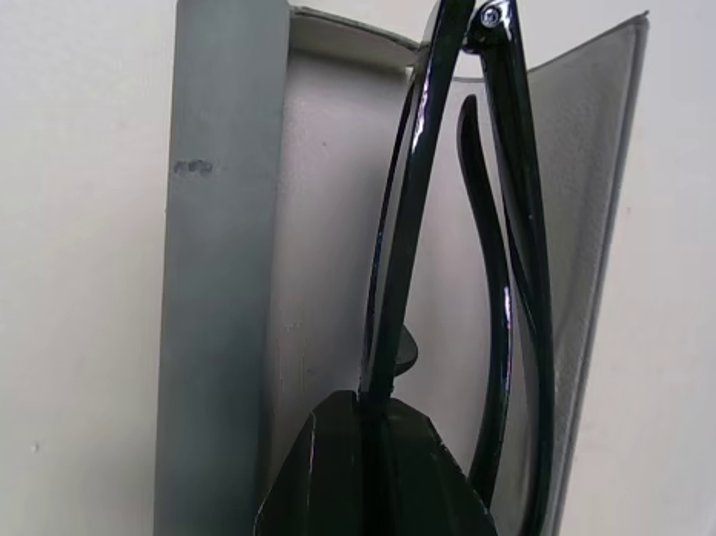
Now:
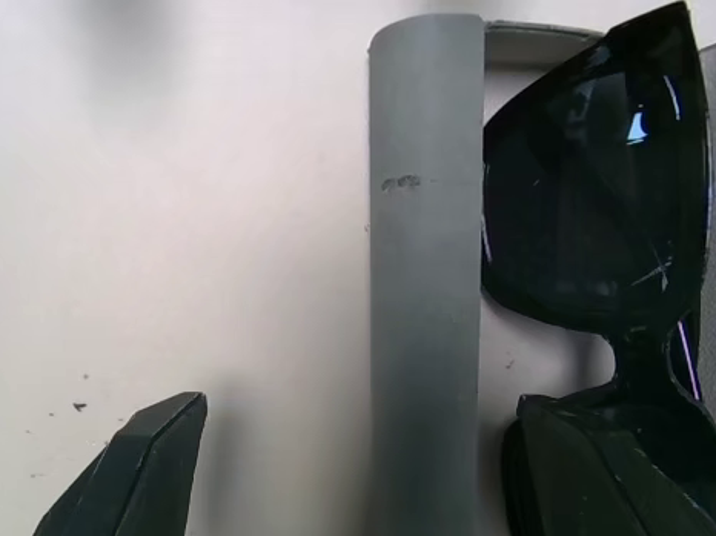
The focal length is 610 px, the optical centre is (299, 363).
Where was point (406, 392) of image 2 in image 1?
[189, 395]
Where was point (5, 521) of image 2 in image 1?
out of view
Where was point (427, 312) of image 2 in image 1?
[214, 311]
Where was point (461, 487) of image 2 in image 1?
[241, 500]
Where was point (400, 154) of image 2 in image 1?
[196, 135]
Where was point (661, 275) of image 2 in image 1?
moved
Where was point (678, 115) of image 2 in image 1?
moved
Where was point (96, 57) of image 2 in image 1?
out of view
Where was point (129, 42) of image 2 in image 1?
out of view
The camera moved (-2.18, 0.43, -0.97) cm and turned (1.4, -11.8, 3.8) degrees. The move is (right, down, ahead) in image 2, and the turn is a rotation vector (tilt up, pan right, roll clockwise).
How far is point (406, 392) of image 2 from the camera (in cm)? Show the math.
Same point in image 1: (189, 395)
Lens distortion: small
Without the rotation = (189, 395) rotated by (-1.4, 11.8, -3.8) degrees = (318, 412)
Shift in x = 318 - 406 = -88 px
Pixels from centre = 318 - 299 = 19 px
Depth = (focal length * move right - pixels from centre * move ahead) / shift = (610 * (-2.18) - 19 * (-0.97)) / (-88) = (-1329.8 - (-18.43)) / (-88) = -1311.37 / (-88) = 14.9 cm
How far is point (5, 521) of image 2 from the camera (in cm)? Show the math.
Same point in image 1: out of view, so can't triangulate
Depth by eye: about 15.9 cm
